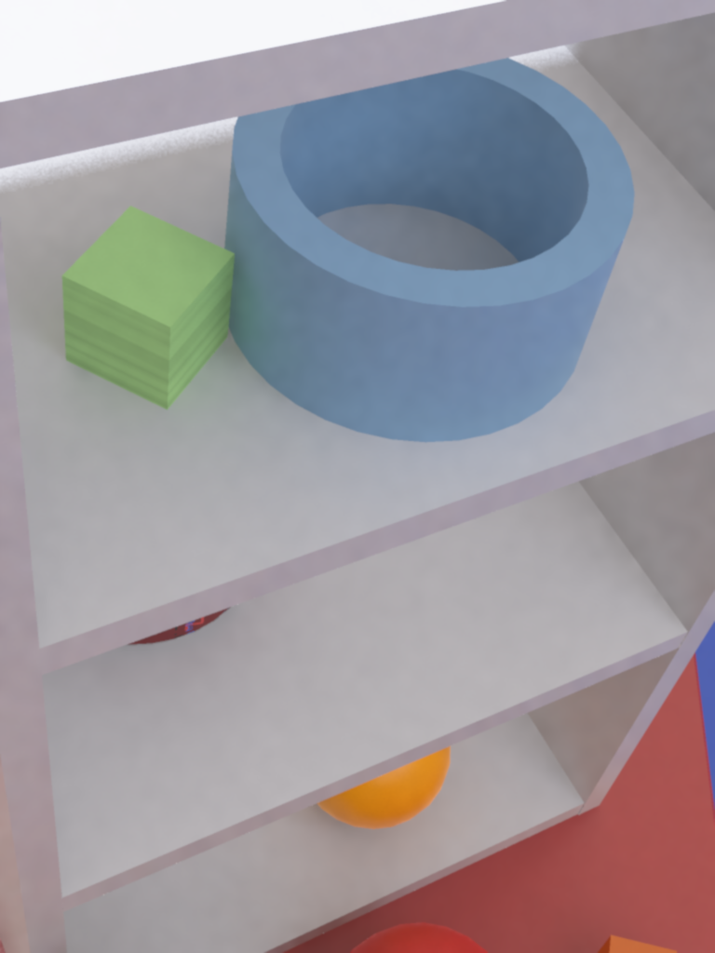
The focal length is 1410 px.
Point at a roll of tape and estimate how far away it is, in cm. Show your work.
Position in the image: (407, 319)
Opposite edges: (230, 304), (632, 216)
Size in the image = sqrt((632 - 230)**2 + (304 - 216)**2) = 412 px
Actual size ~ 10.1 cm
Distance from the camera = focal length * actual size / size in the image = 1410 * 10.1 / 412 = 34.6 cm
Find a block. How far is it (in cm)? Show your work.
Position in the image: (147, 306)
Opposite edges: (108, 381), (182, 229)
Size in the image = sqrt((182 - 108)**2 + (381 - 229)**2) = 169 px
Actual size ~ 4.1 cm
Distance from the camera = focal length * actual size / size in the image = 1410 * 4.1 / 169 = 34.2 cm
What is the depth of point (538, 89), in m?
0.36
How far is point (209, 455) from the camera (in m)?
0.34
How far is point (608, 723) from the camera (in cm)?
57.2
